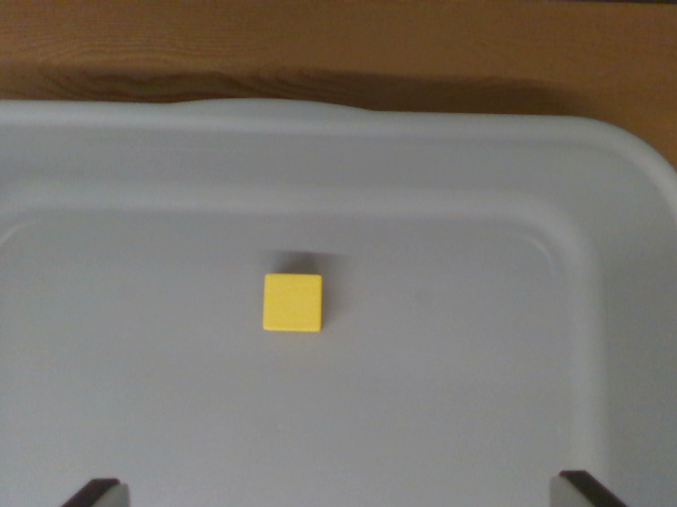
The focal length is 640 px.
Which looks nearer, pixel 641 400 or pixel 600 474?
pixel 641 400

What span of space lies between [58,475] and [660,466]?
1.497ft

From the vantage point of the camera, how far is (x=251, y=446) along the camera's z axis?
0.524 meters

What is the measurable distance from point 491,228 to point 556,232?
0.180 feet

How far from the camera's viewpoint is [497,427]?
21.03 inches

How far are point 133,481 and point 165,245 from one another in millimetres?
190

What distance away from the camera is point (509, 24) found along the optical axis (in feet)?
1.892

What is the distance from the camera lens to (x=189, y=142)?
1.508ft

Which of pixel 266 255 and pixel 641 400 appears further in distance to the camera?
pixel 266 255

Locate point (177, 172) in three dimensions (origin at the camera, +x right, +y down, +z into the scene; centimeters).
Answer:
(-13.4, -7.1, 52.5)

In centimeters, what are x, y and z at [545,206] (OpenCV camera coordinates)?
(17.0, -4.6, 54.6)

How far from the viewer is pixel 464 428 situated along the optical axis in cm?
53.3

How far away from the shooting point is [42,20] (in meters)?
0.562

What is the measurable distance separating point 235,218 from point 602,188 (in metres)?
0.290

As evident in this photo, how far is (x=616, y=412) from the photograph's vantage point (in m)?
0.516

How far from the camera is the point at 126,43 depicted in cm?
56.3

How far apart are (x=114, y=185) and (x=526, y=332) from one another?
36.4cm

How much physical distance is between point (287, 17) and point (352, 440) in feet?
1.204

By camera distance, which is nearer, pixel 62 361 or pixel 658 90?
pixel 62 361

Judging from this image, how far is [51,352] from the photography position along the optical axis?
20.77 inches

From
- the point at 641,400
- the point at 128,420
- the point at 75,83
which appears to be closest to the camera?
the point at 641,400

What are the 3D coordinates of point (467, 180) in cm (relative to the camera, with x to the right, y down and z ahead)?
(10.2, -6.6, 53.1)

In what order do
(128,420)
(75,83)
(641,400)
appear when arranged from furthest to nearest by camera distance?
(75,83) → (128,420) → (641,400)
